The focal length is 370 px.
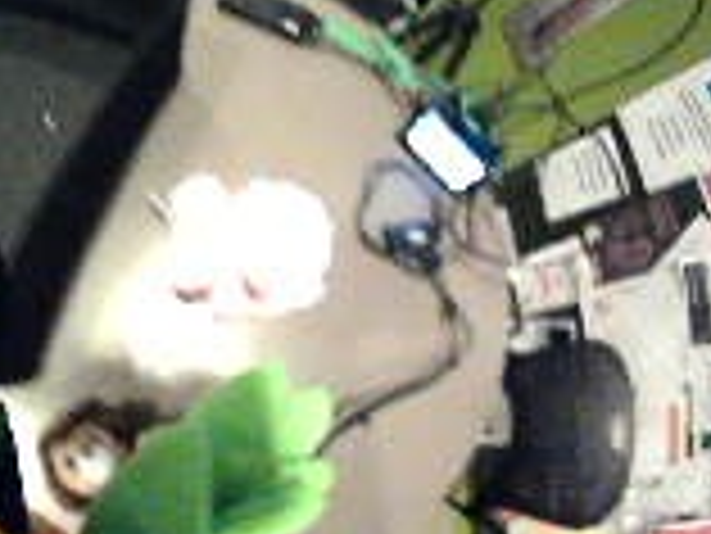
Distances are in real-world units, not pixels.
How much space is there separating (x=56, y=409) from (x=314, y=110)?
42.7 centimetres

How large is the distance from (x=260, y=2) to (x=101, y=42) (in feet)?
0.747

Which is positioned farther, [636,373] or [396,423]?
[636,373]

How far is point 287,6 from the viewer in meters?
0.440

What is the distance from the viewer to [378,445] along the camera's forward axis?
38.3cm

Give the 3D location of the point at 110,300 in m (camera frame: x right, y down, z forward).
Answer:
(-0.208, 0.033, 0.272)

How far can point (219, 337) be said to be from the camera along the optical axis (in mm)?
318

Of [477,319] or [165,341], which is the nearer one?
[165,341]

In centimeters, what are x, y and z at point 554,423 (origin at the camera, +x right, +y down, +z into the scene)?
(47.7, 38.1, 76.5)

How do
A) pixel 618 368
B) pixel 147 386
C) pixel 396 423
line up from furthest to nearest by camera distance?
pixel 618 368 → pixel 396 423 → pixel 147 386

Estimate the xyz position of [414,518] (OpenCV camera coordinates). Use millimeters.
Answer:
(76, 315, 394)

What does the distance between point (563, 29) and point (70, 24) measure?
1.279m

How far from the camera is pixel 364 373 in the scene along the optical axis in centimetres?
38.9

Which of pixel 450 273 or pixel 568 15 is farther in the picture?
pixel 568 15

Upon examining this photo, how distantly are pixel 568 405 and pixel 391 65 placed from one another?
81.4 cm

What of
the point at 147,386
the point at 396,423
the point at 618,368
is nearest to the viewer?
the point at 147,386

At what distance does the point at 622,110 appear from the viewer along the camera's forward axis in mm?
766

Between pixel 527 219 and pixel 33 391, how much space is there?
122.4 cm

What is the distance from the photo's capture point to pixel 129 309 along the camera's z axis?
279mm

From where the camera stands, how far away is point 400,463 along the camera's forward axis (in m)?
0.394

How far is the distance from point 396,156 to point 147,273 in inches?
13.86

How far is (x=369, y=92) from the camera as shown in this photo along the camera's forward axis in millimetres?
497

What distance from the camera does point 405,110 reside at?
0.531m
